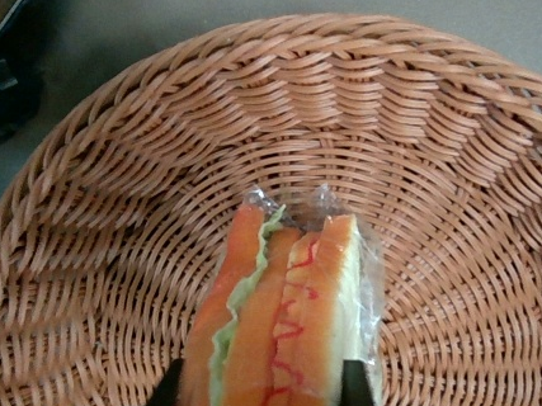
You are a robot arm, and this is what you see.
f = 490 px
Say the depth of the spot at (389, 341). No need to be exact.
=> The photo places the spot at (389, 341) at a depth of 22 cm.
Which one is deeper in the image, the spot at (301, 105) or the spot at (185, 399)?
=> Between the spot at (185, 399) and the spot at (301, 105), the greater distance from the camera belongs to the spot at (301, 105).
Camera-to-spot at (340, 198) range? No need to be exact.
=> The distance from the camera to the spot at (340, 198) is 22 cm.
Where along the depth axis is the spot at (389, 51), counting from the camera? No need to be exact.
=> The spot at (389, 51) lies at roughly 18 cm from the camera.
distance from camera to the spot at (410, 270)? No need to be exact.
=> From the lens, the spot at (410, 270) is about 22 cm away.
Depth of the spot at (56, 263) from the viewer? No need to be exact.
=> The spot at (56, 263) is at a depth of 22 cm.
Report the point-to-point distance between the spot at (340, 198) and the spot at (410, 270). No need to be exact.
=> The spot at (410, 270) lies at a distance from the spot at (340, 198) of about 5 cm.
